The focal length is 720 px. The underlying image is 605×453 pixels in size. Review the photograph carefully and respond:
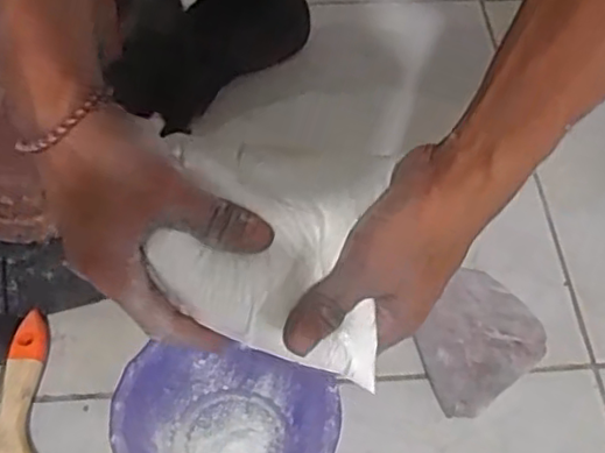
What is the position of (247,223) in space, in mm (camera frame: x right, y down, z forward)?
(-26, -1, 341)

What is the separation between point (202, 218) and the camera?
0.335 m

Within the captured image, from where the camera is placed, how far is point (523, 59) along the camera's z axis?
0.308 m

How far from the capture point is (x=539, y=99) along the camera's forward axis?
304 millimetres

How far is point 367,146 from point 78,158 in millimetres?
341

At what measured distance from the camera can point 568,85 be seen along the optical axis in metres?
0.299

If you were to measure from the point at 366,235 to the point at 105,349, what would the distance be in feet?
0.791

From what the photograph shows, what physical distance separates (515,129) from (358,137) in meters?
0.325

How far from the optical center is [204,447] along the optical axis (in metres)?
0.443

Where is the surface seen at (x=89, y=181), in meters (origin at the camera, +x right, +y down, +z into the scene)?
(-0.094, -0.019, 0.324)

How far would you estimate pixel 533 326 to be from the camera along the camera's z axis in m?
0.492

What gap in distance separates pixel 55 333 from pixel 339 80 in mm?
337

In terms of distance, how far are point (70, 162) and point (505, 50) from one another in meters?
0.194

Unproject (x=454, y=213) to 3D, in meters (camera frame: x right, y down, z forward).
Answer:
(0.067, -0.005, 0.325)

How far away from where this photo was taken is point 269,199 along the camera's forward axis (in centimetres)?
35.9

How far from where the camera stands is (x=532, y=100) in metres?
0.305

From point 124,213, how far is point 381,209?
11.7cm

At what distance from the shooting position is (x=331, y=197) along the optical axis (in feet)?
1.201
